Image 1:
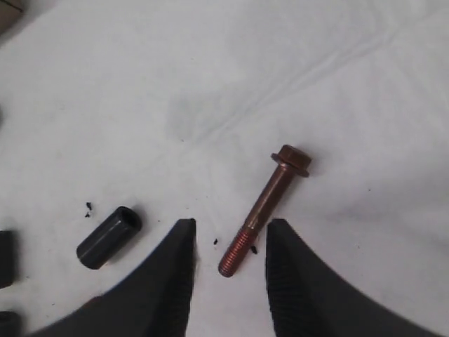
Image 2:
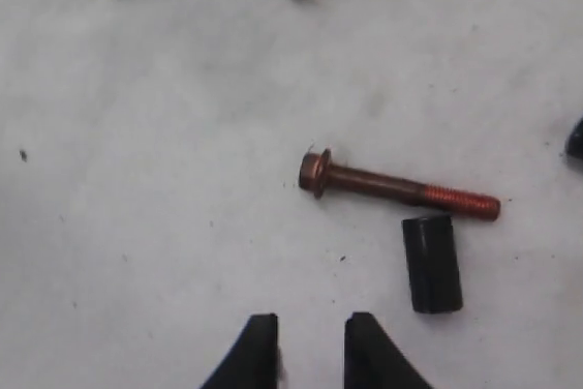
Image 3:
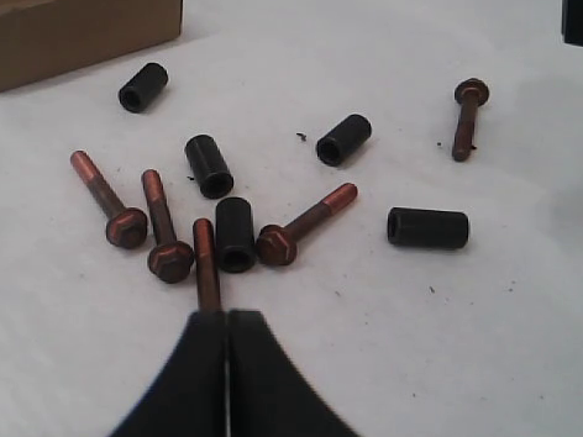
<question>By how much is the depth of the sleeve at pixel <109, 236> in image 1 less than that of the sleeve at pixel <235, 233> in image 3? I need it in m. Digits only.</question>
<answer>0.08</answer>
